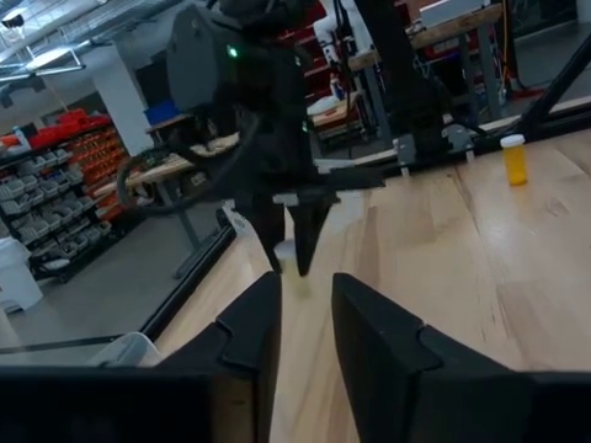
**Find the depth of point (x=58, y=160). Measure in metres. Digits only.**
4.03

**I'm checking: point (x=337, y=73) further than 1m from the camera? (Y/N)**
Y

**What's the depth of point (x=387, y=38) in this frame, in metres? Digits only.**
0.60

**How far is it from point (x=484, y=100) over to point (x=80, y=342), in metres? Digits only.**
2.91

**How far apart are point (x=91, y=329) and point (x=337, y=73) in real space, point to point, in metres? Digits only.**
2.26

**Point (x=91, y=329) — depth, in metres? Digits only.**
2.55

